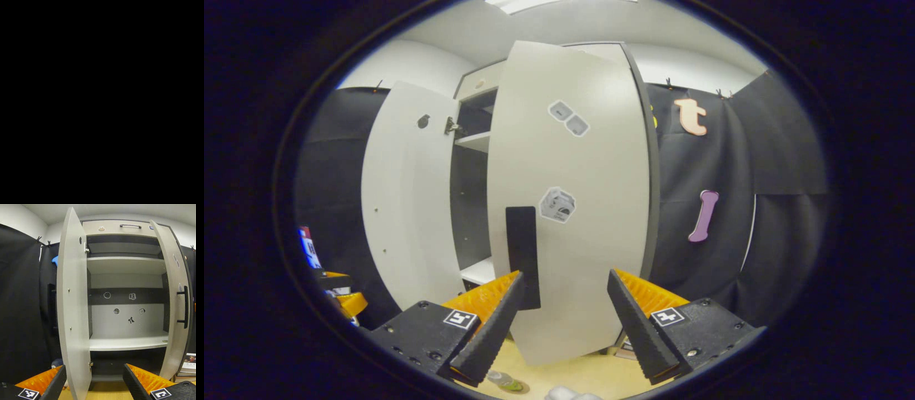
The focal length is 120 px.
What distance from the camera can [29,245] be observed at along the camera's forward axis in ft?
2.62

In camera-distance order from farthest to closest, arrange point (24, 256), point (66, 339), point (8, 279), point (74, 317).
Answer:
1. point (24, 256)
2. point (8, 279)
3. point (74, 317)
4. point (66, 339)

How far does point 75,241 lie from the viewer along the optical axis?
307 millimetres

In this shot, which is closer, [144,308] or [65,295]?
[65,295]

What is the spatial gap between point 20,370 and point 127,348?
32.43 inches

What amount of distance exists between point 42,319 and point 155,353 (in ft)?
3.17

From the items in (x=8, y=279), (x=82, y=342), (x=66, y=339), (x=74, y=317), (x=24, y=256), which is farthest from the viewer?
(x=24, y=256)

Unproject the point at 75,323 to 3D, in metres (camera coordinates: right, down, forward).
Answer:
(-0.059, 0.062, 0.291)

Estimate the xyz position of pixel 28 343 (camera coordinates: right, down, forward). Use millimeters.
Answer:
(-550, 352, 740)

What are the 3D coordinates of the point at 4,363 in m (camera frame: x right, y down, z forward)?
(-0.654, 0.456, 0.494)

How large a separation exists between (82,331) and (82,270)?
238 millimetres

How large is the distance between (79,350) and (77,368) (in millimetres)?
63

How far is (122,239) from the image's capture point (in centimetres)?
51.9

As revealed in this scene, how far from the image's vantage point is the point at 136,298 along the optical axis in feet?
2.31

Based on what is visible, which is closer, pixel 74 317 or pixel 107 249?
pixel 74 317

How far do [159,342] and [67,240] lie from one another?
57.8 cm

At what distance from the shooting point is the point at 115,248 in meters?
0.65

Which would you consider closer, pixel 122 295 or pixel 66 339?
pixel 66 339

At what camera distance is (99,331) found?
2.330 feet

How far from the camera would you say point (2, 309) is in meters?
0.58

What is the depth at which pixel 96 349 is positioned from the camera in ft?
1.44

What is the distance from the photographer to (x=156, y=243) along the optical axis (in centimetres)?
52.0

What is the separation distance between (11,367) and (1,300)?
1.796ft
